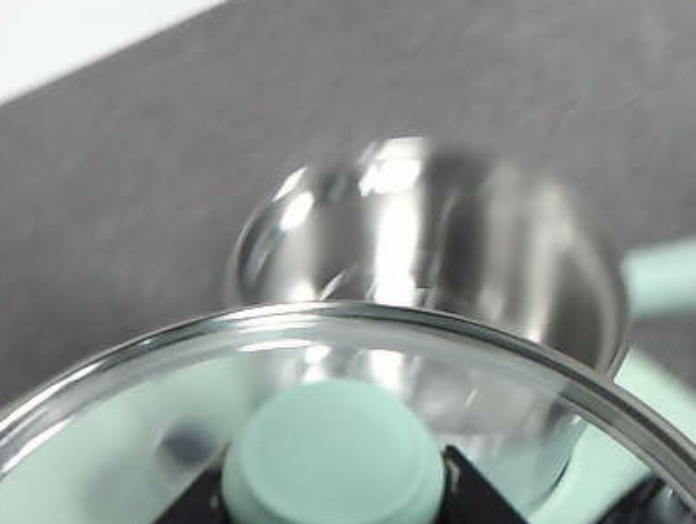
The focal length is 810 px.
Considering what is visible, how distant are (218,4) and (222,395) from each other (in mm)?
579

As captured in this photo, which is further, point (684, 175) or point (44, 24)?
point (44, 24)

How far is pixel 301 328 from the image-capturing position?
18.3 cm

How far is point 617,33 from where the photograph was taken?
664mm

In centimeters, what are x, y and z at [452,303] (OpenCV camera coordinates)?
(4.7, 1.9, 37.2)

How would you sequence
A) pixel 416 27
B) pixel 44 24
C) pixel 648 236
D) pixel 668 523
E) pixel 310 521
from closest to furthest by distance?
pixel 310 521, pixel 668 523, pixel 648 236, pixel 44 24, pixel 416 27

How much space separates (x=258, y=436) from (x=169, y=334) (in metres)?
0.075

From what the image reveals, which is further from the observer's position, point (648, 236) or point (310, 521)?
point (648, 236)

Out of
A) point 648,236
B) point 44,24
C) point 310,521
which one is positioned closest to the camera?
point 310,521

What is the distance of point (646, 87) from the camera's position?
0.620 m

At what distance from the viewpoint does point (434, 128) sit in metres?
0.592

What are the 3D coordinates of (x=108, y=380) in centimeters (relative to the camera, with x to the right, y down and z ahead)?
(-5.1, 2.5, 17.1)

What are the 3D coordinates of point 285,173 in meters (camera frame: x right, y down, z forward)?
(-0.043, -0.061, 0.562)

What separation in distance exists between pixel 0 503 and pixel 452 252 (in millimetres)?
250

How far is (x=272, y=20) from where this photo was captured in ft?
2.226

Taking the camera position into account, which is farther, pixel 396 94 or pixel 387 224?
pixel 396 94

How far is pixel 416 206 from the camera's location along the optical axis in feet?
1.205

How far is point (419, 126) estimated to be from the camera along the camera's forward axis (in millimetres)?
592

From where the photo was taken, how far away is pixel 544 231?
0.349 meters

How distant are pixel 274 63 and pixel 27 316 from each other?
0.278 metres

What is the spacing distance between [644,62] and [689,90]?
4.3 centimetres

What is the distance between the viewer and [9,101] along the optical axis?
61.3 centimetres

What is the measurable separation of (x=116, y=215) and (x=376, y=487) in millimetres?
467
